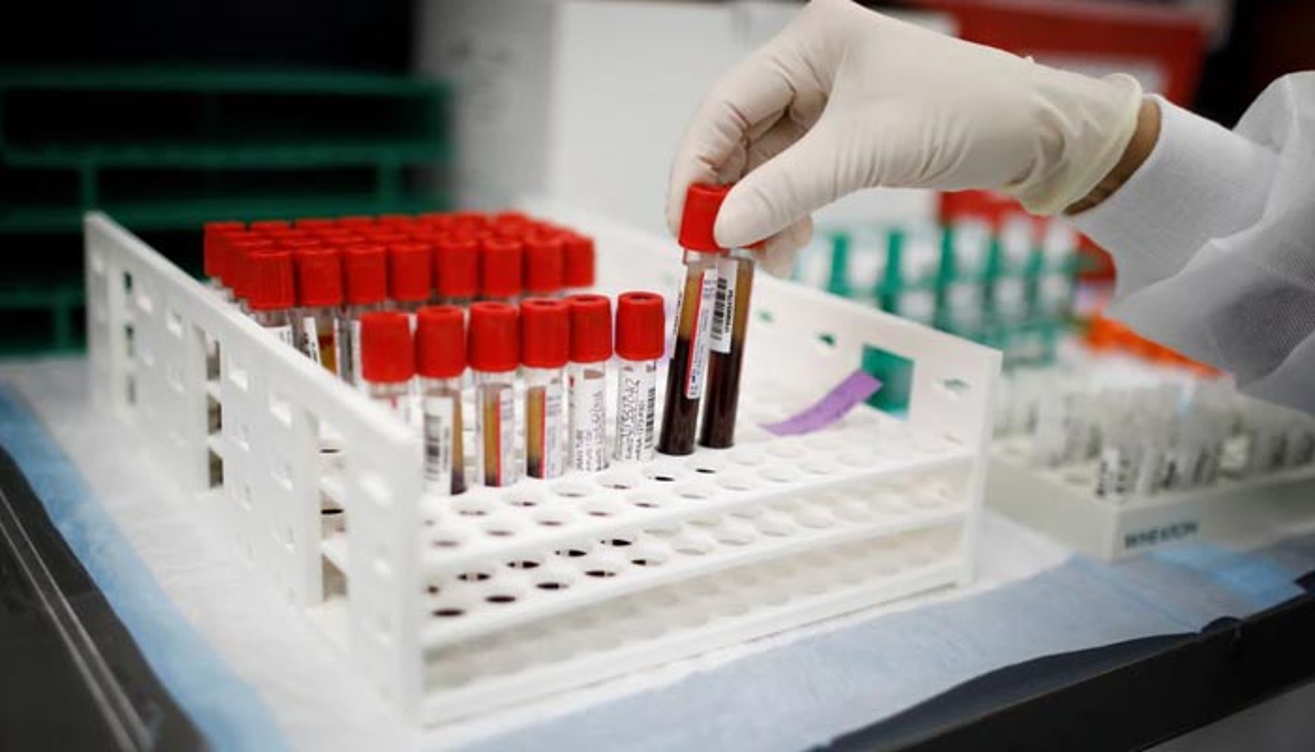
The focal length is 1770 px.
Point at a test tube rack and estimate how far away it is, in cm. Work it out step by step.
Pixel: (566, 534)
Edge pixels: (100, 399), (972, 519)
Apparent size = √((972 − 100)² + (519 − 399)²) = 880 px
Real size ≈ 31.9 cm
Depth = focal length × real size ÷ apparent size = 1770 × 31.9 ÷ 880 = 64.2 cm
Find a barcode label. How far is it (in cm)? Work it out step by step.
Pixel: (701, 333)
Edge pixels: (692, 397), (709, 269)
Apparent size = √((709 − 692)² + (397 − 269)²) = 129 px
Real size ≈ 4.9 cm
Depth = focal length × real size ÷ apparent size = 1770 × 4.9 ÷ 129 = 67.2 cm
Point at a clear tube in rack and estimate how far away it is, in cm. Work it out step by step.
Pixel: (692, 320)
Edge pixels: (677, 454), (705, 185)
Apparent size = √((705 − 677)² + (454 − 185)²) = 270 px
Real size ≈ 10.2 cm
Depth = focal length × real size ÷ apparent size = 1770 × 10.2 ÷ 270 = 66.9 cm
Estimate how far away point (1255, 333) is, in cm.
70.0
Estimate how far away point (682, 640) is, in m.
0.622
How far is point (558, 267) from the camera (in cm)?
75.1
